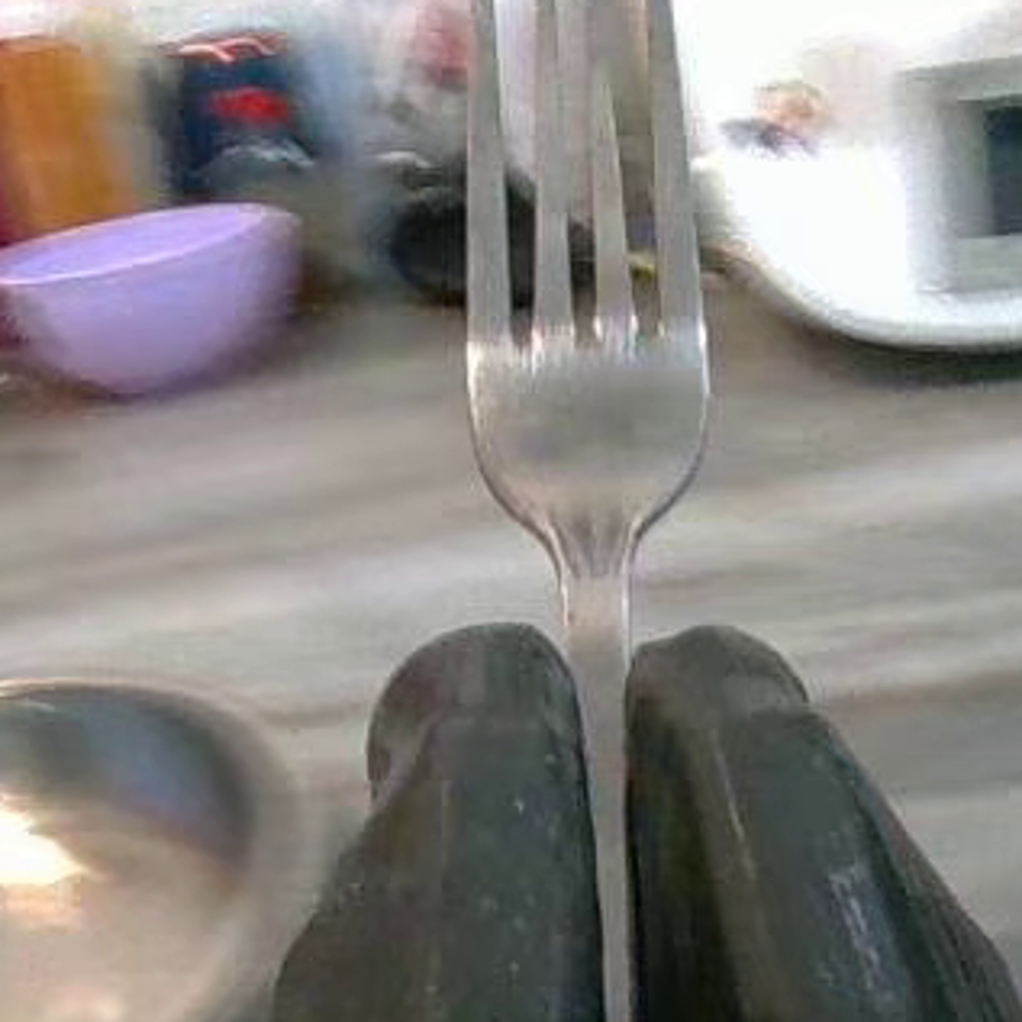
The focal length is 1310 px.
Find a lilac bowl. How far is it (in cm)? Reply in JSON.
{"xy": [140, 304], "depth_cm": 54.6}
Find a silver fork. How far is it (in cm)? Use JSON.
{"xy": [591, 420], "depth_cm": 12.1}
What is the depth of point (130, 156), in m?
0.667
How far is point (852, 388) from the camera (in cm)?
44.5
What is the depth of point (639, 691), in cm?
9.2
